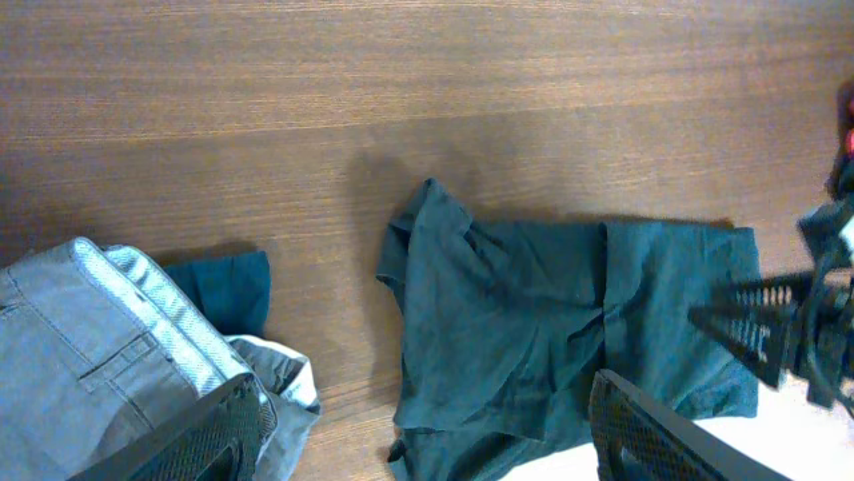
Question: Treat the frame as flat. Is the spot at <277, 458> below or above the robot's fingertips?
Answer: Below.

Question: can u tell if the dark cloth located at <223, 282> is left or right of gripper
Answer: Left.

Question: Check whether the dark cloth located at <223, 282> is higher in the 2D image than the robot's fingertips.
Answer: Yes.

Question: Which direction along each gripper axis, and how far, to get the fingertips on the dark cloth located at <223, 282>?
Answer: Left 17.1 cm / down 11.8 cm / forward 23.8 cm.

